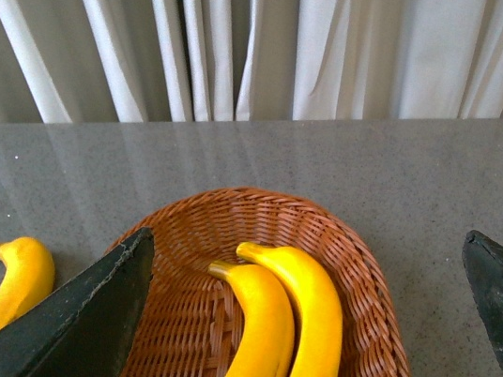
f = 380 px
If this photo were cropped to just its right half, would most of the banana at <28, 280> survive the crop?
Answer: No
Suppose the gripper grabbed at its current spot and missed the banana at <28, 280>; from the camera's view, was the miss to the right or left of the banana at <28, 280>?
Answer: Right
